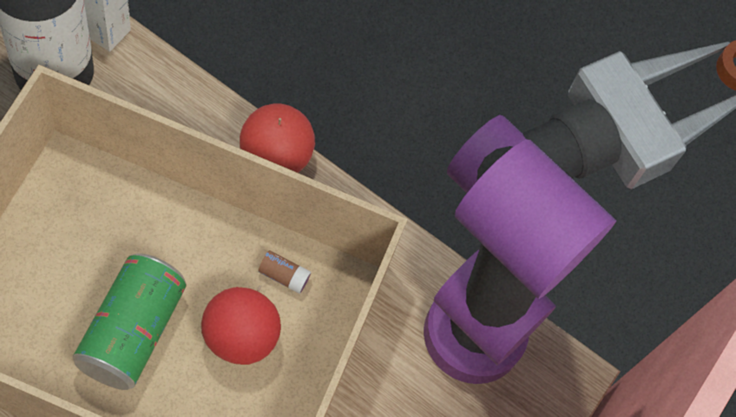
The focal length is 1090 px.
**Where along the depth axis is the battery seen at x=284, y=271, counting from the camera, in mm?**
1135 mm

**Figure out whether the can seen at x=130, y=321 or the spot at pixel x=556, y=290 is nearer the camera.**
the can seen at x=130, y=321

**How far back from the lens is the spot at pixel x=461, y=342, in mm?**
1113 mm

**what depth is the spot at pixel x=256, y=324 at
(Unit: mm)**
1053 mm

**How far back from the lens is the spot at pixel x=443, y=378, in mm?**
1137 mm

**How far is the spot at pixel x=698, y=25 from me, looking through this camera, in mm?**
2542 mm

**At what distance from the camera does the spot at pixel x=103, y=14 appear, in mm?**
1189 mm

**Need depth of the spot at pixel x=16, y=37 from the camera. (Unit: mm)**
1108 mm

